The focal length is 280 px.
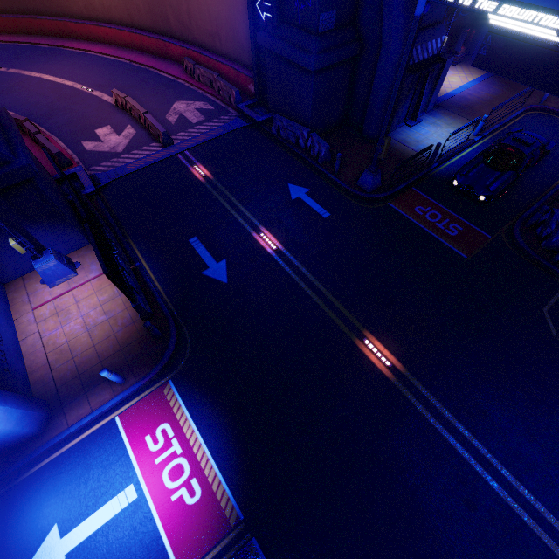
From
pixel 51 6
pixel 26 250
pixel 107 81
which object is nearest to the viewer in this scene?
pixel 26 250

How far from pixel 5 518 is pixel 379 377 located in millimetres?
10929

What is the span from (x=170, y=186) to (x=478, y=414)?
1564cm

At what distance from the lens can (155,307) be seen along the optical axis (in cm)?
1033

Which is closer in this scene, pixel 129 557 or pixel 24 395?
pixel 129 557

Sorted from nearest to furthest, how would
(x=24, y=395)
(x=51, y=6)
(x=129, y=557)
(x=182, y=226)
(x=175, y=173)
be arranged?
(x=129, y=557)
(x=24, y=395)
(x=182, y=226)
(x=175, y=173)
(x=51, y=6)

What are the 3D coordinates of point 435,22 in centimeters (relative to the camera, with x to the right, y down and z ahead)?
(764, -1260, 1370)

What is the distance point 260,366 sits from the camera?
9.27 metres

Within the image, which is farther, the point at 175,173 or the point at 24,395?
the point at 175,173

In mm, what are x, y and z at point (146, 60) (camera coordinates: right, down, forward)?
(-10715, -17601, 22484)

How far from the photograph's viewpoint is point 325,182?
14.2 meters

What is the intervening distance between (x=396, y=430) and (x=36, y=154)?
22.1 m

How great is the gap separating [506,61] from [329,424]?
11.1 meters

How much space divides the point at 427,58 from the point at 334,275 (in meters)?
13.3

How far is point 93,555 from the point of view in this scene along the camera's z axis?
6859 mm

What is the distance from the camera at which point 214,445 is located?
808 cm

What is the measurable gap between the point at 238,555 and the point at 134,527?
2.77 meters

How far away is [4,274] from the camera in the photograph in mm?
10766

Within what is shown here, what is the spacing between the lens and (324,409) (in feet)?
28.0

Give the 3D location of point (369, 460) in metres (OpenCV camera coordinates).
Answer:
(2.50, 5.06, 7.80)

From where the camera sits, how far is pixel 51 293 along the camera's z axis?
35.2 feet

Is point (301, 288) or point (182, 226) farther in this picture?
point (182, 226)

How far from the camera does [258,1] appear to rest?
1405 cm
